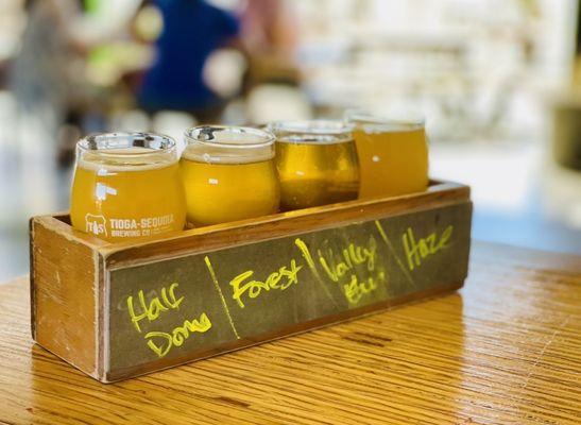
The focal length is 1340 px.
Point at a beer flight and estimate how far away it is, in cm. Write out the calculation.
Position in the image: (242, 172)
Opposite edges: (73, 191), (427, 150)
Size in the image = sqrt((427 - 73)**2 + (191 - 150)**2) = 356 px
True size ~ 22.3 cm
Depth = focal length * true size / size in the image = 1340 * 22.3 / 356 = 83.9 cm
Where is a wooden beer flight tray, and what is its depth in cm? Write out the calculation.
Position in the image: (240, 277)
Opposite edges: (33, 316), (470, 239)
Size in the image = sqrt((470 - 33)**2 + (316 - 239)**2) = 444 px
True size ~ 27.3 cm
Depth = focal length * true size / size in the image = 1340 * 27.3 / 444 = 82.4 cm
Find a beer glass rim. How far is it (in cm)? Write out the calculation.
Position in the image: (126, 142)
Opposite edges: (77, 142), (175, 143)
Size in the image = sqrt((175 - 77)**2 + (143 - 142)**2) = 98 px
True size ~ 6.0 cm
Depth = focal length * true size / size in the image = 1340 * 6.0 / 98 = 82.0 cm
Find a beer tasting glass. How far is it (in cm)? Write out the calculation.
Position in the image: (126, 186)
Opposite edges: (73, 179), (183, 194)
Size in the image = sqrt((183 - 73)**2 + (194 - 179)**2) = 111 px
True size ~ 6.6 cm
Depth = focal length * true size / size in the image = 1340 * 6.6 / 111 = 79.7 cm
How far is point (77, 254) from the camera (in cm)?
78.2
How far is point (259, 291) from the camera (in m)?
0.838
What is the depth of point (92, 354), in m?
0.781
